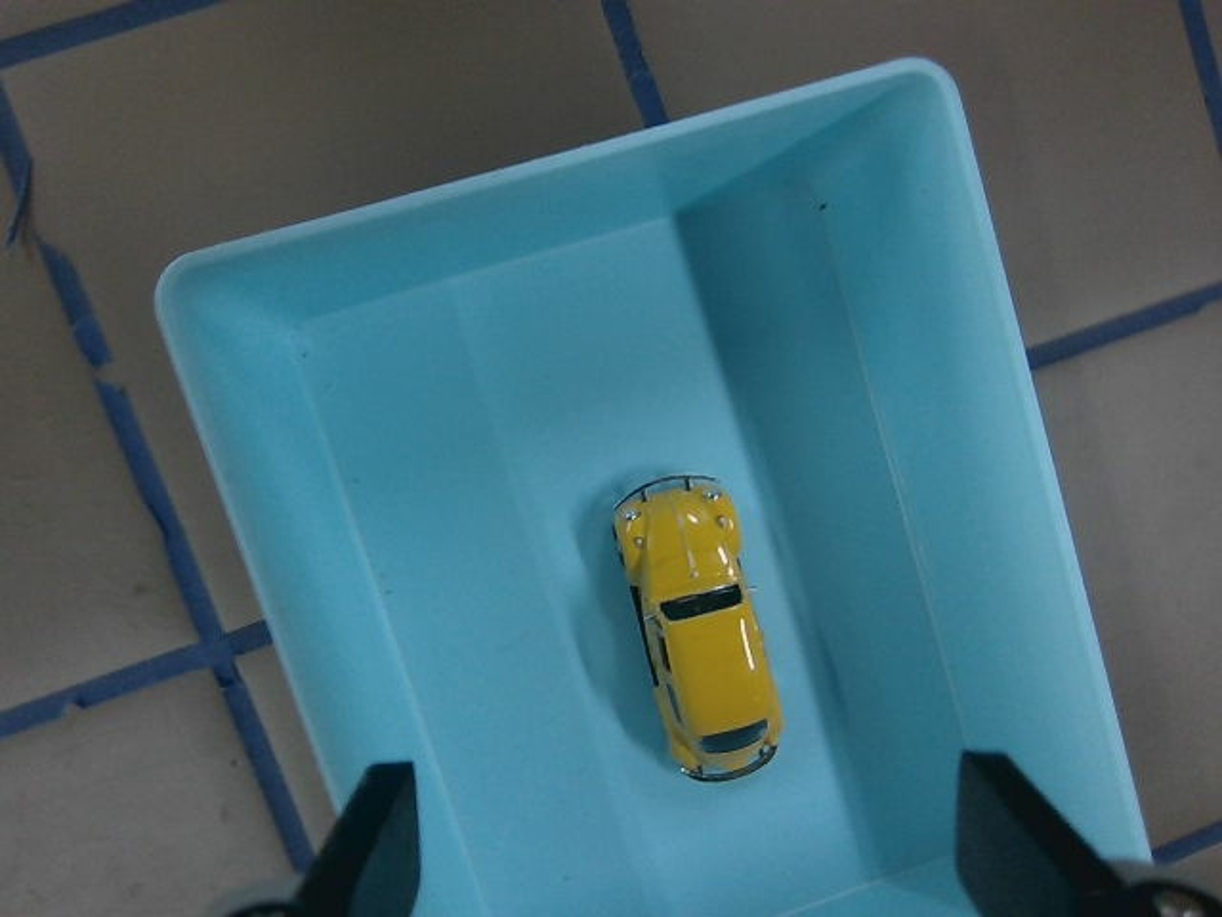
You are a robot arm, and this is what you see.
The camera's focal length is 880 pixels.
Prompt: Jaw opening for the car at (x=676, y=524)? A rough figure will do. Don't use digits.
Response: four centimetres

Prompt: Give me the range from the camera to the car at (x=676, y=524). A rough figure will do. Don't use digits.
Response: thirty-three centimetres

